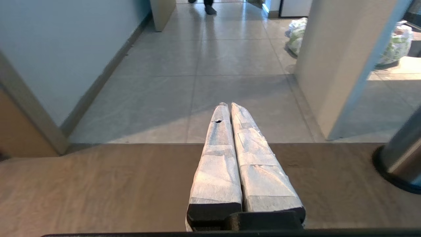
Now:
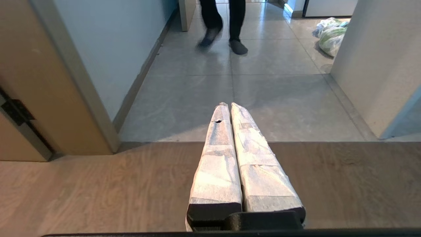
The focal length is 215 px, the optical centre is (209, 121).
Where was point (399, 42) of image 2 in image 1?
[339, 44]
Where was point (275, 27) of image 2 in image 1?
[250, 27]
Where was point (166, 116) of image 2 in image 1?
[120, 118]
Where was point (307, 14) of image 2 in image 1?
[282, 14]
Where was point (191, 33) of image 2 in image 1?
[165, 34]
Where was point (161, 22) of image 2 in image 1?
[134, 22]
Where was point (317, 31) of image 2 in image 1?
[289, 31]
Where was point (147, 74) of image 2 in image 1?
[112, 75]
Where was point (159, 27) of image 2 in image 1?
[129, 28]
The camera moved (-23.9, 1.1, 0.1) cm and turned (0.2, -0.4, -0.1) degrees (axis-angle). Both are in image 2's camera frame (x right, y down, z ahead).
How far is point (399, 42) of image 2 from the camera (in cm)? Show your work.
Same point in image 1: (339, 44)
Lens distortion: small
Without the rotation = (339, 44) rotated by (-0.2, 0.4, 0.1) degrees = (341, 45)
Disparity in x = 341 - 399 = -58 px
Pixels from centre = 341 - 209 = 132 px
Depth = (focal length * move right - pixels from centre * move ahead) / disparity = (215 * (-23.9) - 132 * 0.1) / (-58) = (-5138.5 - 13.2) / (-58) = -5151.7 / (-58) = 88.8 cm
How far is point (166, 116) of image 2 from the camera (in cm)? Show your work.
Same point in image 1: (120, 118)
Lens distortion: small
Without the rotation = (120, 118) rotated by (-0.2, 0.4, 0.1) degrees = (122, 119)
Disparity in x = 122 - 166 = -44 px
Pixels from centre = 122 - 209 = -87 px
Depth = (focal length * move right - pixels from centre * move ahead) / disparity = (215 * (-23.9) - (-87) * 0.1) / (-44) = (-5138.5 - (-8.7)) / (-44) = -5129.8 / (-44) = 116.6 cm
